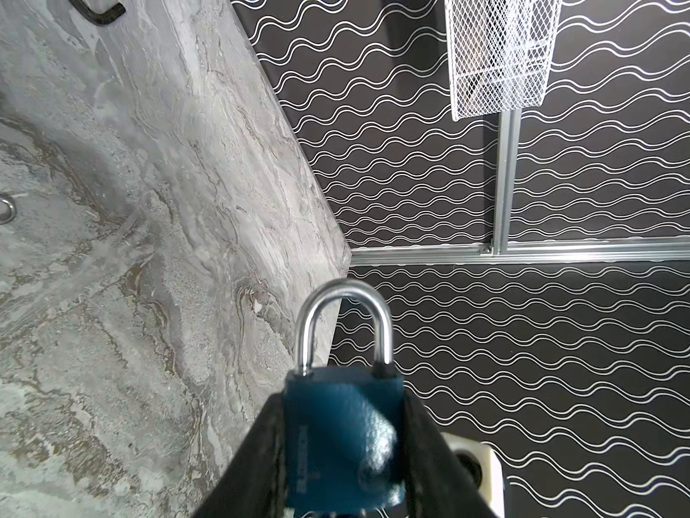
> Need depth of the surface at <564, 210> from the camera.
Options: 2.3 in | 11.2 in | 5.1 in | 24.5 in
24.5 in
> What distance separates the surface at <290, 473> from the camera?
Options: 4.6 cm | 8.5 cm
8.5 cm
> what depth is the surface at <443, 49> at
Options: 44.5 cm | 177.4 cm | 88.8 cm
44.5 cm
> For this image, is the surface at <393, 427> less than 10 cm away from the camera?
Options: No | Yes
Yes
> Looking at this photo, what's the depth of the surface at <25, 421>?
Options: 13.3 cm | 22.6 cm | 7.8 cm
22.6 cm
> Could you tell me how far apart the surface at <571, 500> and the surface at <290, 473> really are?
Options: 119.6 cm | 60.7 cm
60.7 cm
